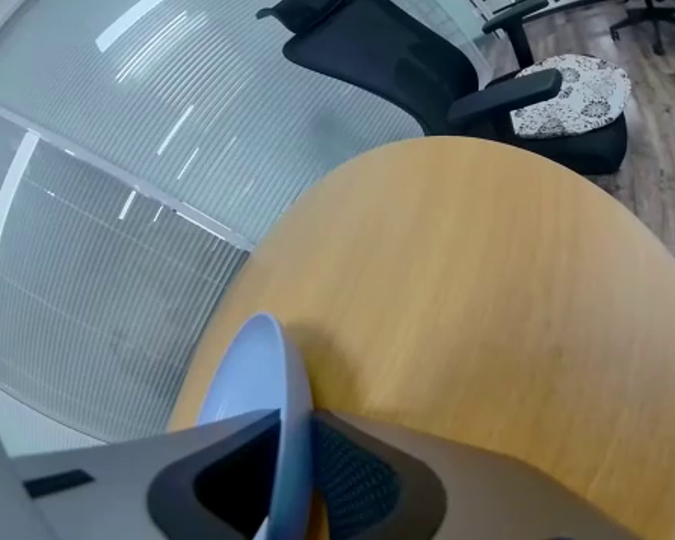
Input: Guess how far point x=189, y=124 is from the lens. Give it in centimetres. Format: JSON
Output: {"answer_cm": 62.9}
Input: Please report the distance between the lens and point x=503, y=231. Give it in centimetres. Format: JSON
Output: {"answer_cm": 10.2}
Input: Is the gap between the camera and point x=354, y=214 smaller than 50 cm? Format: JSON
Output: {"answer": true}
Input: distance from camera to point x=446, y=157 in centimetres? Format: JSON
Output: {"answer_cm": 16.6}
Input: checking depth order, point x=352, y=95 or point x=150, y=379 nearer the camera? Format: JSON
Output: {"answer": "point x=150, y=379"}
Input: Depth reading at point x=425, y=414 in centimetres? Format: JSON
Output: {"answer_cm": 8.4}
